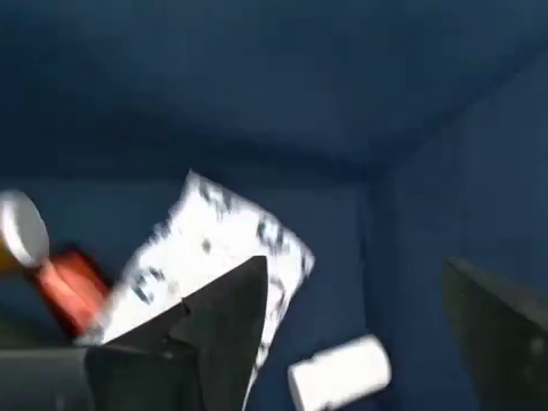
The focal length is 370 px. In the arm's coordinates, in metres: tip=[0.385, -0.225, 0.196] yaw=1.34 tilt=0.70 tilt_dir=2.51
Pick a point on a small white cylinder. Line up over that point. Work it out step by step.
Small white cylinder: at (338, 371)
Going straight down, the gripper lands at: (254, 294)
Error right in the image ≈ 0.058 m
Error up in the image ≈ -0.053 m
Image right, in the arm's axes = (cos(yaw), sin(yaw)) = (cos(1.34), sin(1.34)) = (0.229, 0.973)
Image up, in the arm's axes = (-sin(yaw), cos(yaw)) = (-0.973, 0.229)
Move = error right × image right + error up × image up = 0.058 × (0.229, 0.973) + (-0.053) × (-0.973, 0.229) = (0.065, 0.044) m
Goal = tip + move = (0.385, -0.225) + (0.065, 0.044) = (0.450, -0.181) m
Distance to move = √(0.065² + 0.044²) = 0.078 m
Lined up already (within 0.02 m)? 0.078 ≥ 0.02, so no
